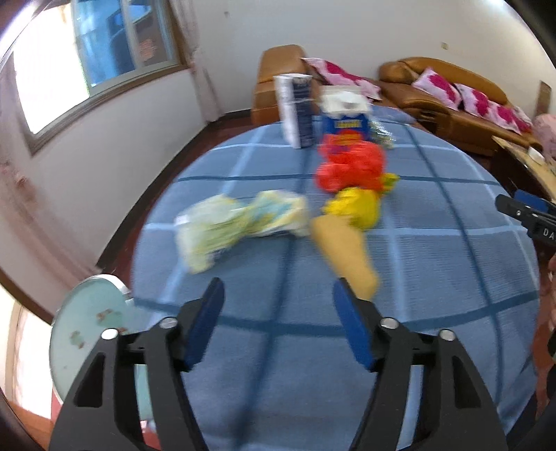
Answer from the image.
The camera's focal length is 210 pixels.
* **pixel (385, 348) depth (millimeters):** 61
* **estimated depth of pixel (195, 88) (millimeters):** 1874
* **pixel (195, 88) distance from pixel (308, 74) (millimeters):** 1456
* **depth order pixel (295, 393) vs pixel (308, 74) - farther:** pixel (308, 74)
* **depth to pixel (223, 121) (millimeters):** 2370
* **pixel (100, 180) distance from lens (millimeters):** 960
